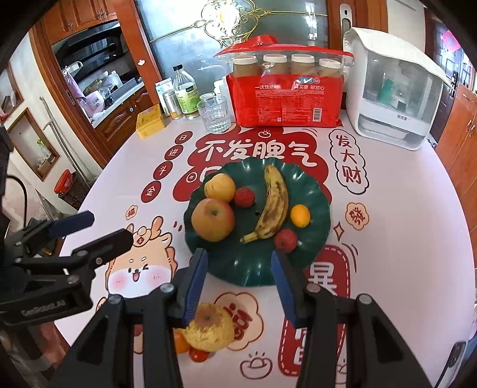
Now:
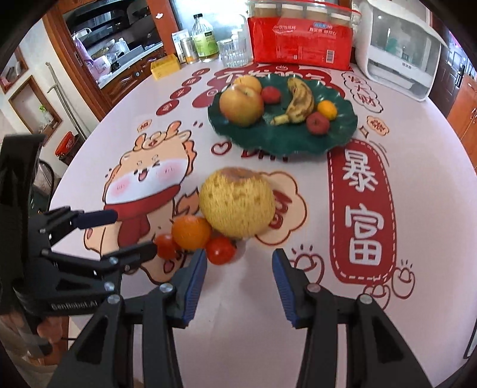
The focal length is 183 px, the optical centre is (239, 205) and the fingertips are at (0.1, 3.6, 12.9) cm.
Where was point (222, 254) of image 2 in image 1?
[200, 358]
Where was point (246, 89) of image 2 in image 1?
[216, 204]
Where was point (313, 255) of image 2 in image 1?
[265, 359]
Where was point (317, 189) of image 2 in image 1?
[274, 308]
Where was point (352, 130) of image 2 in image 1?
[322, 240]
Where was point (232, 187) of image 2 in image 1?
[199, 333]
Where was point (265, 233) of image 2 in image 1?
[231, 342]
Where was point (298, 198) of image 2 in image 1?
[258, 316]
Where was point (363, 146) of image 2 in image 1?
[333, 252]
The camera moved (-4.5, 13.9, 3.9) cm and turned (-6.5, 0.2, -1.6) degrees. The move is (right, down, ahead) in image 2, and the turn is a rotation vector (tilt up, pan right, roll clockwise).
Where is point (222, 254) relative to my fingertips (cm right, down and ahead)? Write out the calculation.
Same point in image 1: (200, 358)
Lens distortion: too large to triangulate
Depth ≈ 15.8 cm
Right of the camera ≈ -1.5 cm
Down from the camera ≈ 4.4 cm
From the fingertips = (right, down, depth) − fingertips = (-1.5, 4.4, 15.8) − (0.1, 3.6, 12.9) = (-1.6, 0.8, 2.9) cm
Between the fingers? no
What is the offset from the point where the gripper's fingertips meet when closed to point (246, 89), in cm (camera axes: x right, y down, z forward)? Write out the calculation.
Same point in image 1: (216, 204)
Lens distortion: too large to triangulate
Depth ≈ 22.4 cm
Right of the camera ≈ 1.0 cm
Down from the camera ≈ -16.7 cm
From the fingertips = (right, down, depth) − fingertips = (1.0, -16.7, 22.4) − (0.1, 3.6, 12.9) = (0.9, -20.3, 9.5) cm
Between the fingers? no
